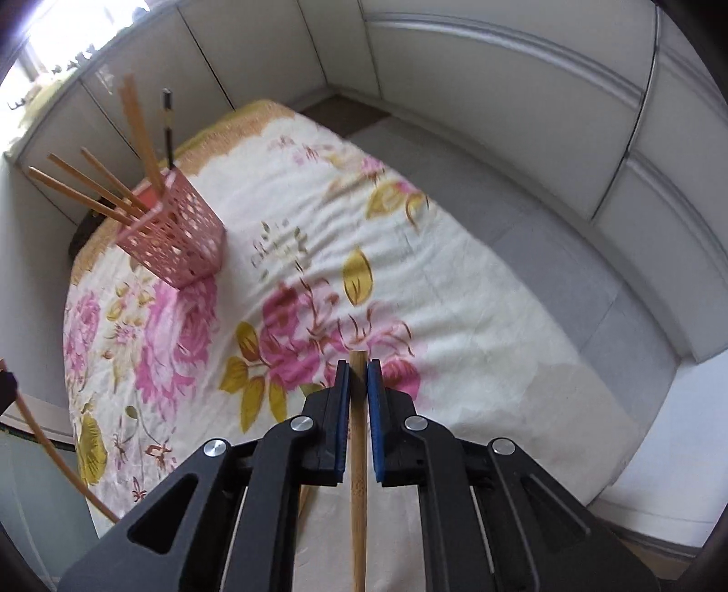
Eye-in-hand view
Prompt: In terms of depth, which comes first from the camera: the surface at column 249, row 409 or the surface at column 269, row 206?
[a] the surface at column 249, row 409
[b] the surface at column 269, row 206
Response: [a]

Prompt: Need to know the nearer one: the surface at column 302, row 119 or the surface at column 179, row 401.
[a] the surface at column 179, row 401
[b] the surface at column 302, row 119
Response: [a]

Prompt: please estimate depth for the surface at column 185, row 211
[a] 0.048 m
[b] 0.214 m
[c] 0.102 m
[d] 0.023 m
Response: [b]

